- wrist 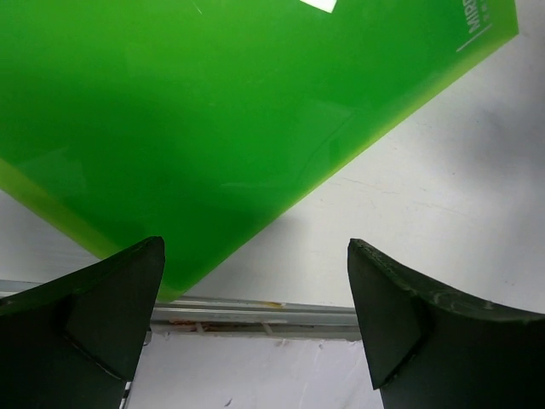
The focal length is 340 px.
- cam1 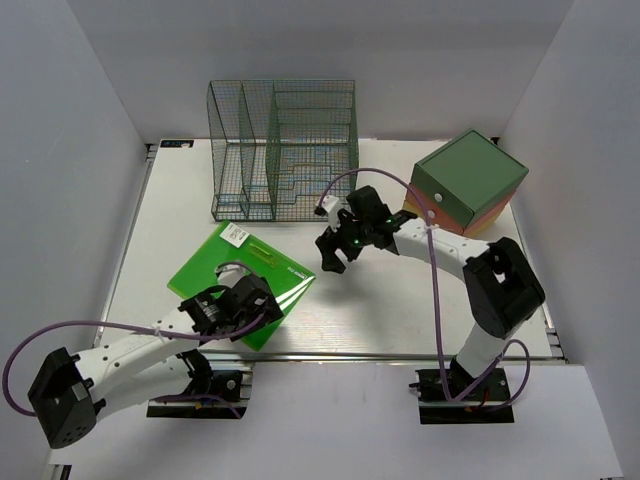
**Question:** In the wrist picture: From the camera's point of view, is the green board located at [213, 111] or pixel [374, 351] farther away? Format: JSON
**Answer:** {"answer": "green board located at [213, 111]"}

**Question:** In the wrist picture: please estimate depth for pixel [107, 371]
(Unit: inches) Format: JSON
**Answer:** {"answer_in": 3.8}

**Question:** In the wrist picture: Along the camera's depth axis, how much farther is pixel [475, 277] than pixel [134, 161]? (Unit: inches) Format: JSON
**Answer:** {"answer_in": 5.6}

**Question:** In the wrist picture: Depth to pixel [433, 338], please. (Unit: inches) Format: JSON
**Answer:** {"answer_in": 2.8}

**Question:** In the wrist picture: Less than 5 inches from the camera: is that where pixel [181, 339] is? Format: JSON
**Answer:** {"answer": false}

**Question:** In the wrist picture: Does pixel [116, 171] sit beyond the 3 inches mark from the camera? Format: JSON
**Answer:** {"answer": true}

